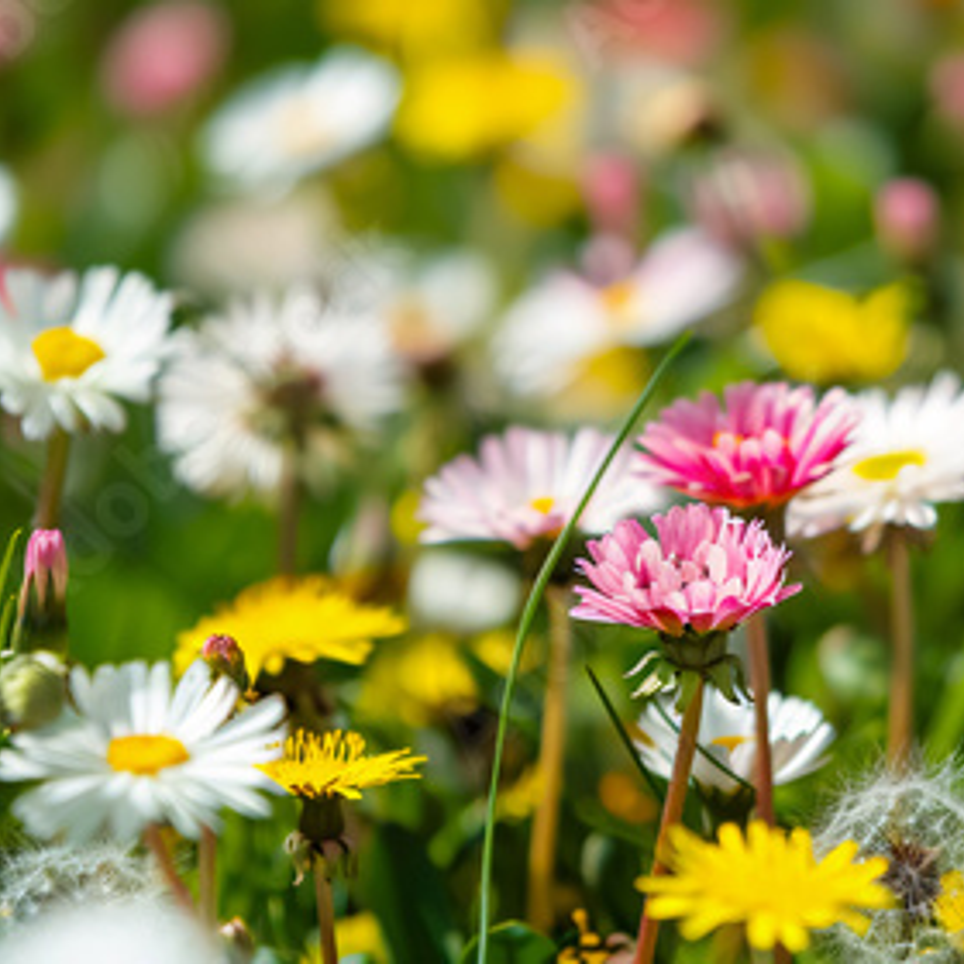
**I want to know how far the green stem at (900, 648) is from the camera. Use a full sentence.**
From the viewpoint of this photo, the green stem at (900, 648) is 34.7 cm away.

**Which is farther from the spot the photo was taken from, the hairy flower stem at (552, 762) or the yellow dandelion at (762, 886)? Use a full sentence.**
Of the hairy flower stem at (552, 762) and the yellow dandelion at (762, 886), the camera is farther from the hairy flower stem.

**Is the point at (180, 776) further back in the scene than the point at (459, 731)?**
No

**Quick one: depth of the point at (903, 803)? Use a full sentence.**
The point at (903, 803) sits 30.4 cm from the camera.

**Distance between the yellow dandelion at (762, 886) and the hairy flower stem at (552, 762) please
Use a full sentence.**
The actual distance between the yellow dandelion at (762, 886) and the hairy flower stem at (552, 762) is close to 7.0 cm.

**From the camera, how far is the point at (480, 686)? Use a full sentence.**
Relative to the camera, the point at (480, 686) sits at a depth of 37.2 cm.

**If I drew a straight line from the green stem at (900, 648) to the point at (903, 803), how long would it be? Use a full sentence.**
Measured in 3D, the distance from the green stem at (900, 648) to the point at (903, 803) is 4.6 cm.

